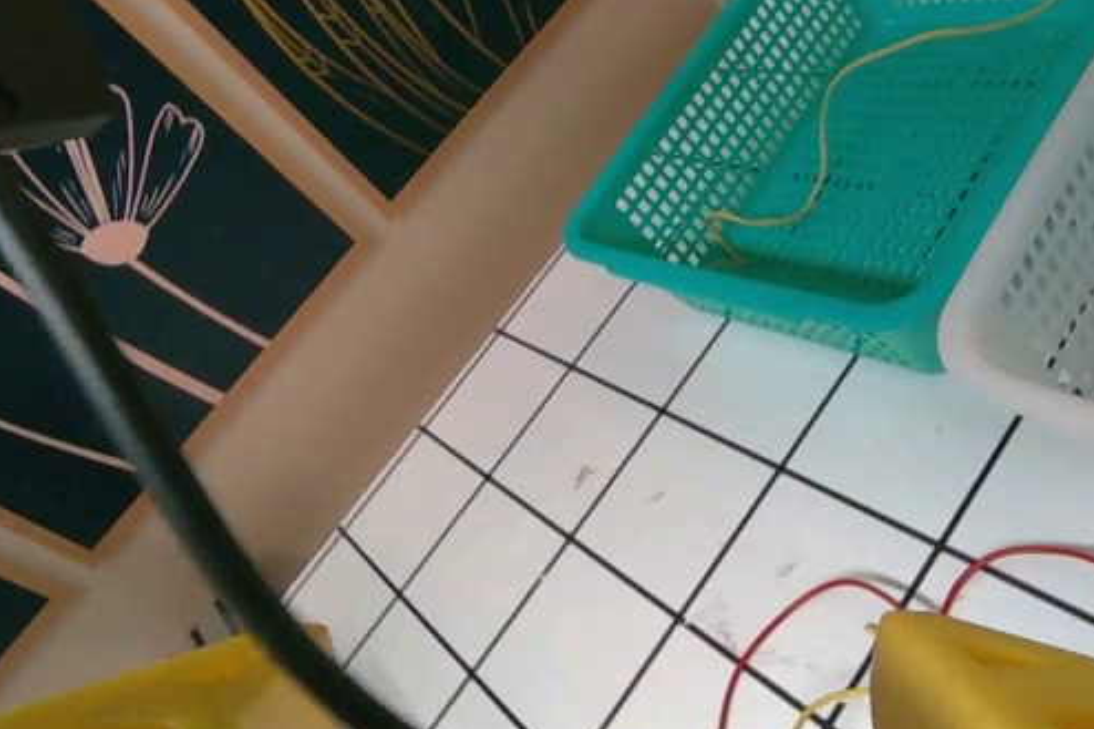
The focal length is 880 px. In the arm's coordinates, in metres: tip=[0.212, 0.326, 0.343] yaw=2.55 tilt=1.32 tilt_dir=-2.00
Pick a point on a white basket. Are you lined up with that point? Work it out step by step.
White basket: pixel (1079, 322)
Spot straight below the gripper: below the image
Error right in the image ~ 0.095 m
Error up in the image ~ 0.251 m
Image right, in the arm's axes = (cos(yaw), sin(yaw)) = (cos(2.55), sin(2.55)) = (-0.830, 0.558)
Image up, in the arm's axes = (-sin(yaw), cos(yaw)) = (-0.558, -0.830)
Move = error right * image right + error up * image up = 0.095 * (-0.830, 0.558) + 0.251 * (-0.558, -0.830) = (-0.219, -0.155) m
Goal = tip + move = (0.212, 0.326) + (-0.219, -0.155) = (-0.007, 0.171) m
Length of the move = sqrt((-0.219)**2 + (-0.155)**2) = 0.268 m
Lined up (within 0.02 m)? 0.268 >= 0.02, so no
